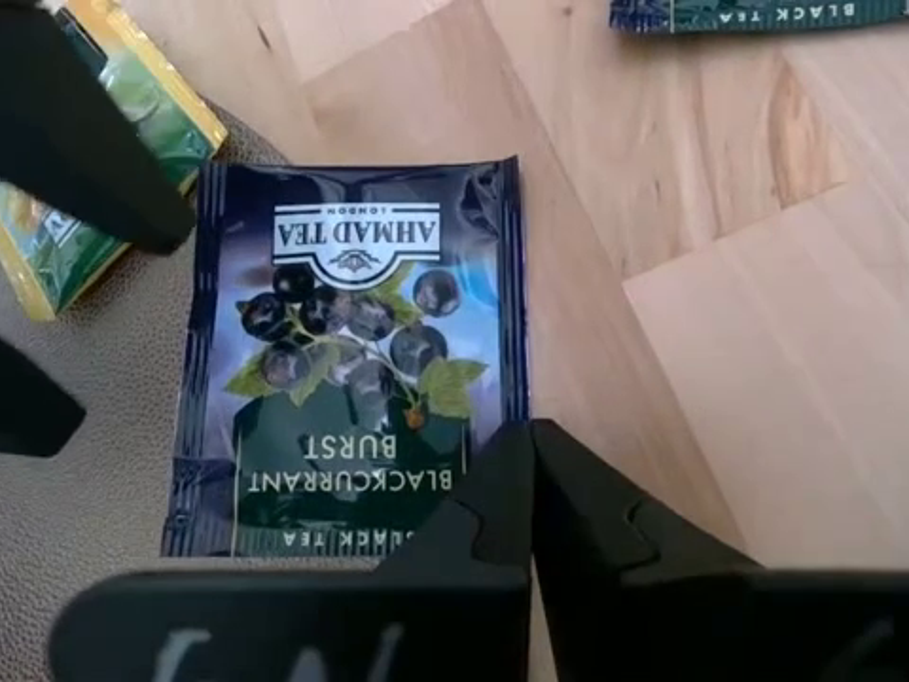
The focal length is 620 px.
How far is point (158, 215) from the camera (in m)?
0.079
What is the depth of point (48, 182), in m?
0.073
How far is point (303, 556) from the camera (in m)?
0.099
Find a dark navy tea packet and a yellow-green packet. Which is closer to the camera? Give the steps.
Dark navy tea packet: pixel (353, 366), depth ≈ 10.4 cm
Yellow-green packet: pixel (55, 252), depth ≈ 13.3 cm
Depths: 10.4 < 13.3
Closer to the camera: dark navy tea packet
